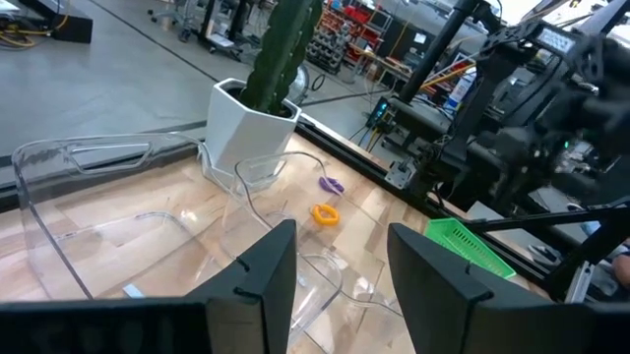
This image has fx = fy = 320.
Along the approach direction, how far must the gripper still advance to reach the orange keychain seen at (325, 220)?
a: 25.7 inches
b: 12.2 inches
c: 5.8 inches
b: 12.2 inches
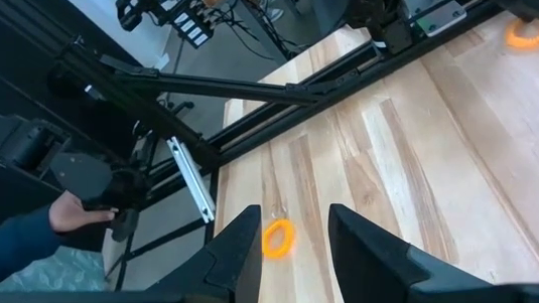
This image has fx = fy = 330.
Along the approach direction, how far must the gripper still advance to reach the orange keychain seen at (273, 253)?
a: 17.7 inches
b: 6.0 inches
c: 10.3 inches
c: 10.3 inches
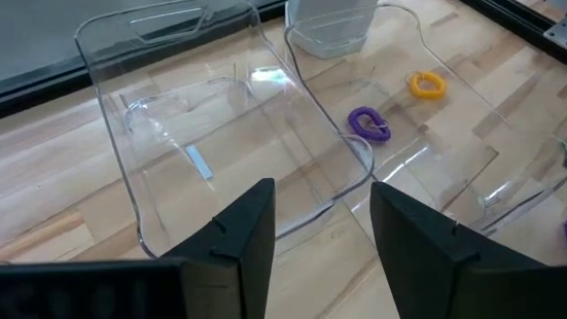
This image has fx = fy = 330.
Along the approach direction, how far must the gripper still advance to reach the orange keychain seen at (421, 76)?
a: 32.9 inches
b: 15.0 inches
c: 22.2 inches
b: 15.0 inches
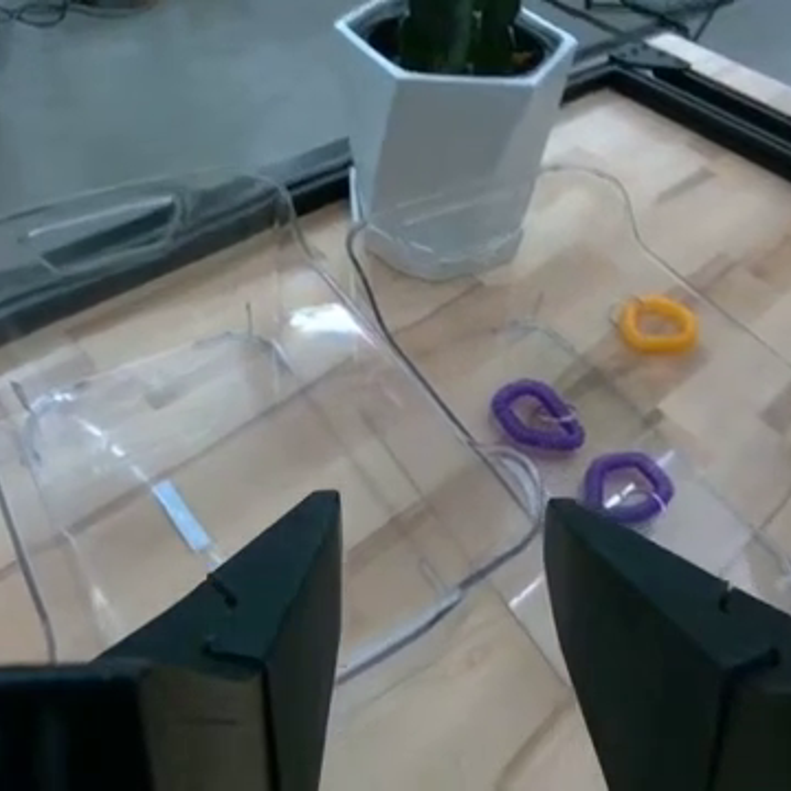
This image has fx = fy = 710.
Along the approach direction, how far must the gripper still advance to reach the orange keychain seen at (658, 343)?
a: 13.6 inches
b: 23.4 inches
a: 13.6 inches
